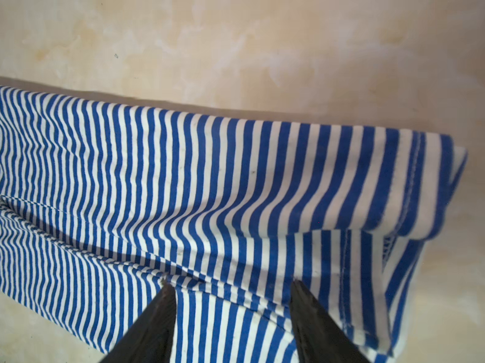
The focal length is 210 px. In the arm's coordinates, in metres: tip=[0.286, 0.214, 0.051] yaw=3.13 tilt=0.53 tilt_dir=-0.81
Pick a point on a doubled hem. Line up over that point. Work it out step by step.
Doubled hem: pixel (424, 178)
Where the gripper would land: (249, 263)
Offset right in the image ≈ 0.076 m
Offset up in the image ≈ 0.050 m
Image right, in the arm's axes = (cos(yaw), sin(yaw)) = (cos(3.13), sin(3.13)) = (-1.000, 0.012)
Image up, in the arm's axes = (-sin(yaw), cos(yaw)) = (-0.012, -1.000)
Move = offset right × image right + offset up × image up = 0.076 × (-1.000, 0.012) + 0.050 × (-0.012, -1.000) = (-0.077, -0.049) m
Target = tip + move = (0.286, 0.214) + (-0.077, -0.049) = (0.209, 0.165) m
Length of the move = √((-0.077)² + (-0.049)²) = 0.091 m
Lined up already (within 0.02 m)? 0.091 ≥ 0.02, so no
